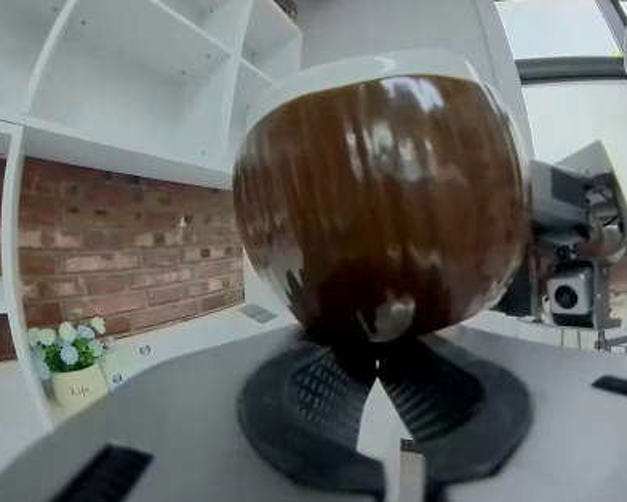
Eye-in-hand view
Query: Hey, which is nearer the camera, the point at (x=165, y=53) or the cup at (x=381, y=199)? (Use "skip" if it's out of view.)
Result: The cup at (x=381, y=199) is nearer the lens.
